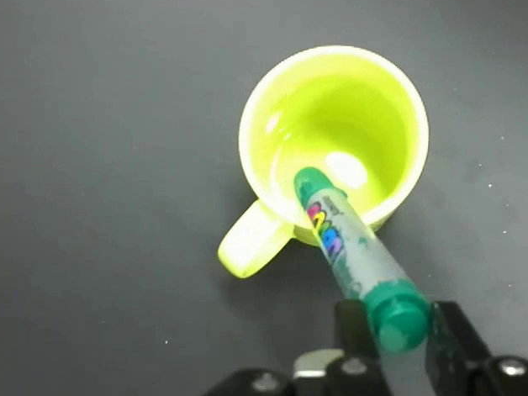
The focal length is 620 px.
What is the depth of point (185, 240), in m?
0.380
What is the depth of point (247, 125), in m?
0.282
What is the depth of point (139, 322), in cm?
37.9
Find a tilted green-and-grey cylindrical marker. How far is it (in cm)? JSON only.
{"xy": [358, 254], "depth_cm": 19.8}
